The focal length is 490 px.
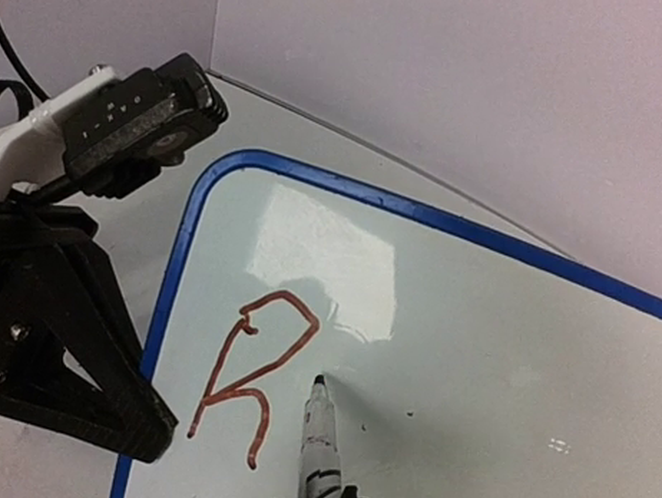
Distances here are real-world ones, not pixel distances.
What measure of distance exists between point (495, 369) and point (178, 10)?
28.72 inches

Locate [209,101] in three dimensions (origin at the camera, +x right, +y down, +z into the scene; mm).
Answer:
(-37, -45, 144)

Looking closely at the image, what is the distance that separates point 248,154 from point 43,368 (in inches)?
4.47

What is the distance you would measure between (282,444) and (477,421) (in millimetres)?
61

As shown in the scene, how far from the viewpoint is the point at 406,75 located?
0.598 metres

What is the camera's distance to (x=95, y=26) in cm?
57.2

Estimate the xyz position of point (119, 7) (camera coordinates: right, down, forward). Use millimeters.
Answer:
(-289, -337, 589)

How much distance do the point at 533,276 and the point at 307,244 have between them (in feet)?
0.216

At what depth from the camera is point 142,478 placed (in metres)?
0.157

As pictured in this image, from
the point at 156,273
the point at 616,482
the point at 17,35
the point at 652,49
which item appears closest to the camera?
the point at 616,482

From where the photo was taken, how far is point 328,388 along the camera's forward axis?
144 mm

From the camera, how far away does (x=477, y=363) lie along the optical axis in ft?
0.447

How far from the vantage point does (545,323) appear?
0.132 meters

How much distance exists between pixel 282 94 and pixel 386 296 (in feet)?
2.121

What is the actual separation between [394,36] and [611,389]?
1.800 ft

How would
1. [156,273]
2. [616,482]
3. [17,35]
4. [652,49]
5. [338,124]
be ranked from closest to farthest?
[616,482]
[156,273]
[652,49]
[17,35]
[338,124]

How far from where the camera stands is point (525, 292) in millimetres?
133

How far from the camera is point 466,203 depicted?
0.557 metres

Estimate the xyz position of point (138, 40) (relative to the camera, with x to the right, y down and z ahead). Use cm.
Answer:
(-28.0, -30.8, 64.7)

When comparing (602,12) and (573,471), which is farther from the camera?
(602,12)

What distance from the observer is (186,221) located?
150 mm

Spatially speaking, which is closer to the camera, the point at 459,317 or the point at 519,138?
the point at 459,317

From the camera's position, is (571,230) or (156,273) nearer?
(156,273)
